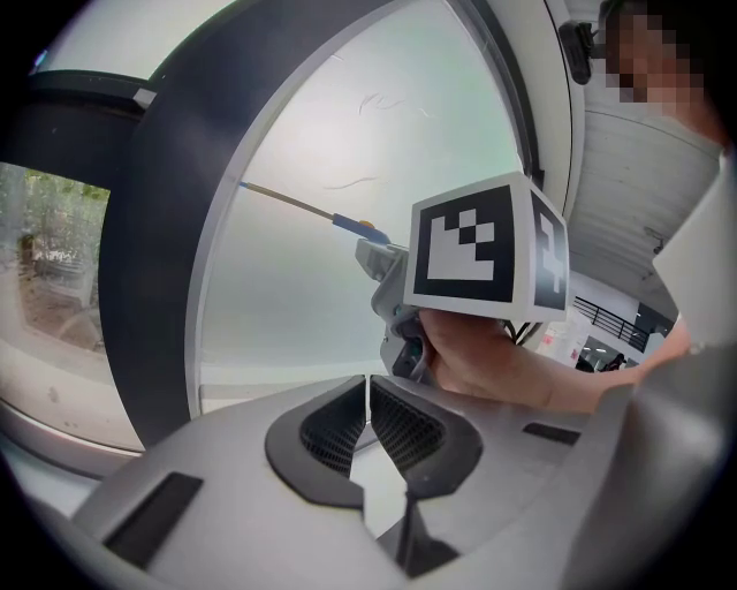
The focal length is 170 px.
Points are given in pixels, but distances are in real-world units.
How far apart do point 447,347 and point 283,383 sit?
1.056 ft

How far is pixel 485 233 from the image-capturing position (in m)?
0.081

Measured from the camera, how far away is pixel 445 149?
13.06 inches

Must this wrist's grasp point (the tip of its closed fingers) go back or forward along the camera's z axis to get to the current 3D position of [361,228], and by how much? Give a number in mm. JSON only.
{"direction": "forward", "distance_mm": 121}

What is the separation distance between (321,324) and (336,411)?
10.39 inches

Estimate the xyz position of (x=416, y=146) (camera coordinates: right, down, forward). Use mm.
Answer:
(103, -298, 285)

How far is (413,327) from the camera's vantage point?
0.451ft

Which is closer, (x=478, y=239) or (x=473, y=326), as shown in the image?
(x=478, y=239)

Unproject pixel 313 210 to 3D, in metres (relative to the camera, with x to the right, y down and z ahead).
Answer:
(-0.075, -0.120, 0.232)

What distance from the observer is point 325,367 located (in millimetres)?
359

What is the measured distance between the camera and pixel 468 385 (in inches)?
4.60

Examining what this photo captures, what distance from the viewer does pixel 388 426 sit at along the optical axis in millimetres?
67

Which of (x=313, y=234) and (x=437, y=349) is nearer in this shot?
(x=437, y=349)

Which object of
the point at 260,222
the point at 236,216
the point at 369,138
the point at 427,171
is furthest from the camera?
the point at 427,171

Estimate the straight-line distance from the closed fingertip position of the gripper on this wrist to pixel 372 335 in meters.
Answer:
0.311

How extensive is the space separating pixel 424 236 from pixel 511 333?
108 mm

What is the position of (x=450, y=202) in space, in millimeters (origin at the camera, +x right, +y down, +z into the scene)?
(54, -58, 97)

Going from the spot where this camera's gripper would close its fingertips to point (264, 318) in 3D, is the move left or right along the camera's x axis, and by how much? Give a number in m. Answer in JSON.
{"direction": "left", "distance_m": 0.164}

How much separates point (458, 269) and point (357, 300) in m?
0.261

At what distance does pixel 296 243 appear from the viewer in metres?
0.236

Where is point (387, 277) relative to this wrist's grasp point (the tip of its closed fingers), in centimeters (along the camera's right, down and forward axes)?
(0.9, -6.6, 2.2)

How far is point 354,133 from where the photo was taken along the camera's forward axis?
0.213 meters

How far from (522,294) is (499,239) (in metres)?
0.030

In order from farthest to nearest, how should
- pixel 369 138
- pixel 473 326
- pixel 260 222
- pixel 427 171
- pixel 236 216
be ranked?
pixel 427 171, pixel 369 138, pixel 260 222, pixel 236 216, pixel 473 326

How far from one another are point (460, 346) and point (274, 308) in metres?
0.250

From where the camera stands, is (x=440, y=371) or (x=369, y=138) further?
(x=369, y=138)

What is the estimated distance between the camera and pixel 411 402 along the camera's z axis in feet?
0.186
